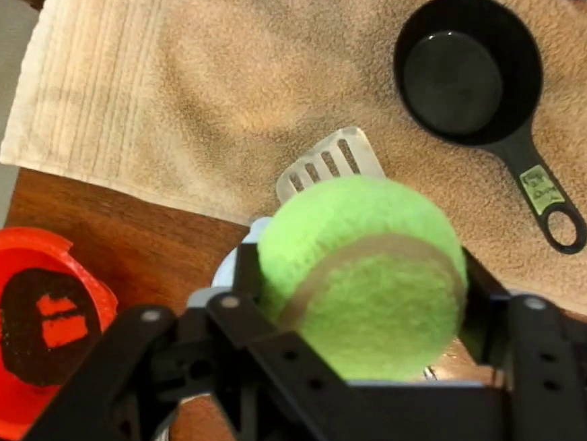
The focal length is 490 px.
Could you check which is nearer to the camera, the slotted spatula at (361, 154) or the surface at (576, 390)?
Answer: The surface at (576, 390) is closer to the camera.
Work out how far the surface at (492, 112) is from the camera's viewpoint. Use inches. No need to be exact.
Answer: Its depth is about 13 inches.
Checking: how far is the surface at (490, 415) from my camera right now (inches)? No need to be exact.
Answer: It's roughly 4 inches from the lens.
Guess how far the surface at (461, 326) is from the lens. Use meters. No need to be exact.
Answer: The depth is 0.15 meters.
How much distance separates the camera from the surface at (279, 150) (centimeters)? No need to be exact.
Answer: Maybe 35 centimeters.
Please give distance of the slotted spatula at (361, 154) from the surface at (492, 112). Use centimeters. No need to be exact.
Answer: That's roughly 9 centimeters.
